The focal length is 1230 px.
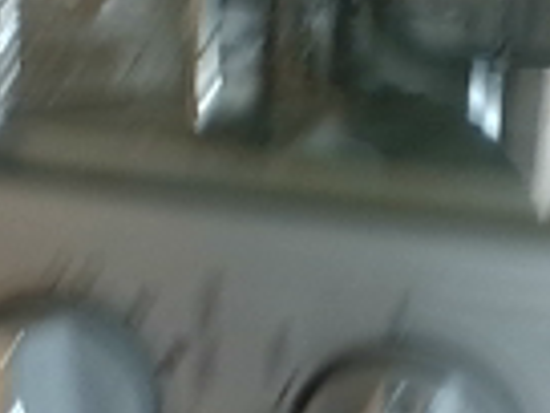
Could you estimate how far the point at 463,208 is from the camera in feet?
0.644

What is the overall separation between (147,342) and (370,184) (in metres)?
0.046

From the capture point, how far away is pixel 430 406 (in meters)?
0.183

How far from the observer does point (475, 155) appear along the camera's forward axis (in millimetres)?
203

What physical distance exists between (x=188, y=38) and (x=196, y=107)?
0.014 metres

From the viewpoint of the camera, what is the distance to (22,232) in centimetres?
21.4

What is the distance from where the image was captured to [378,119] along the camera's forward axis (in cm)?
21.5

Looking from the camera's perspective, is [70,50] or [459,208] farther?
[70,50]

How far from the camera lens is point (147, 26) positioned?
222 mm

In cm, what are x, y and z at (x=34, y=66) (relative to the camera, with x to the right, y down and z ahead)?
(-4.3, -2.5, 22.5)

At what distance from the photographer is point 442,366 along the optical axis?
19.2cm

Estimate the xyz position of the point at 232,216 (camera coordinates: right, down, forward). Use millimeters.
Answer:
(-7, 2, 203)

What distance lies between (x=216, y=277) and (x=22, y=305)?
3.6 centimetres

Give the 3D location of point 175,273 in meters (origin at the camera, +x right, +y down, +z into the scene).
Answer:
(-0.016, 0.011, 0.206)

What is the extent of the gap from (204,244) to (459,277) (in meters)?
0.042

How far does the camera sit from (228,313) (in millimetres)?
204

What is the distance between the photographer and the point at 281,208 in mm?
201

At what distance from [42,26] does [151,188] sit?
4.1cm

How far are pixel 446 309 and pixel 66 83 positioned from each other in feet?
0.261
